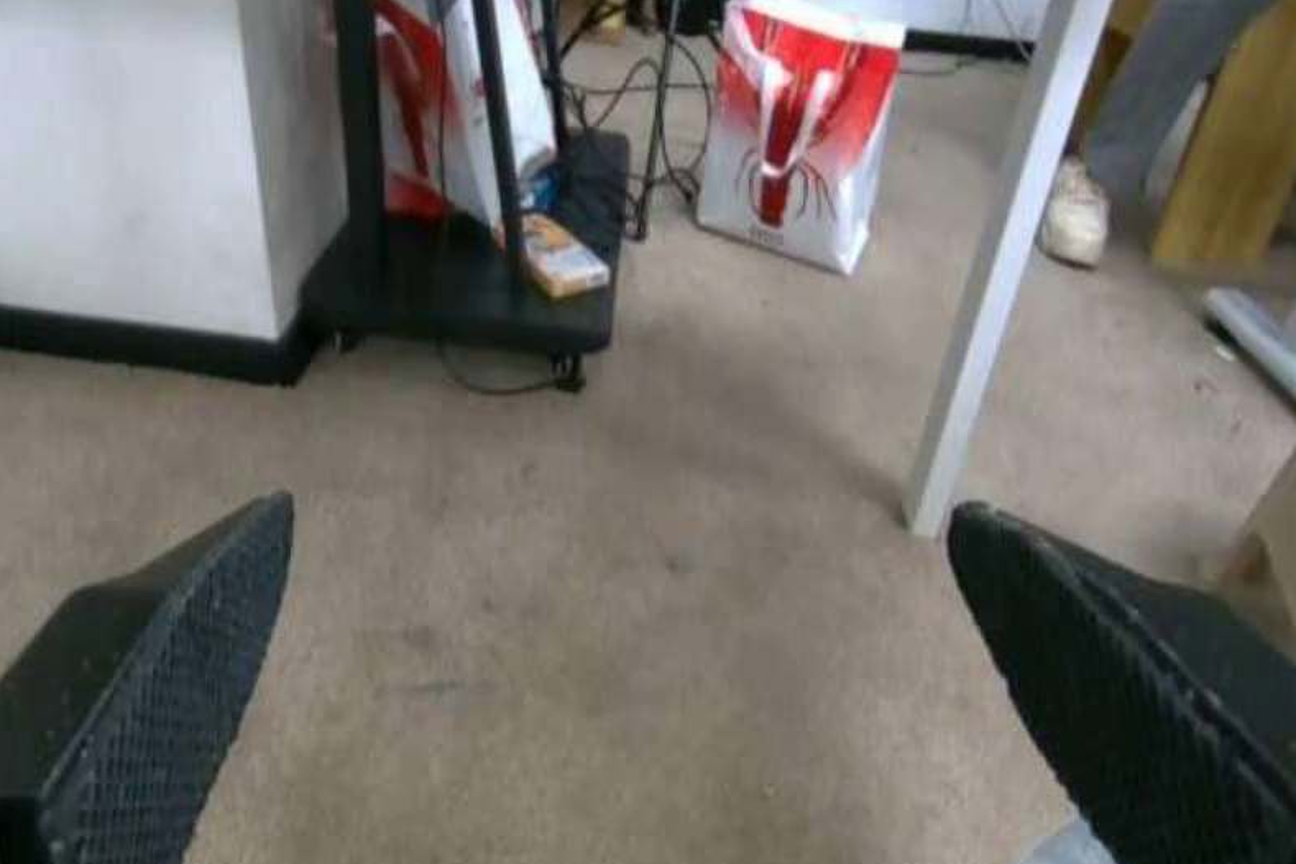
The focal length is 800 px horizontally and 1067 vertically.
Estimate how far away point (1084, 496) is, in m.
0.997
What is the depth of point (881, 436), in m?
1.060
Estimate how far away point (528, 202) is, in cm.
125.2
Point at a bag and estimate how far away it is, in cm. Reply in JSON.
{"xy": [807, 76], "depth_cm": 129.8}
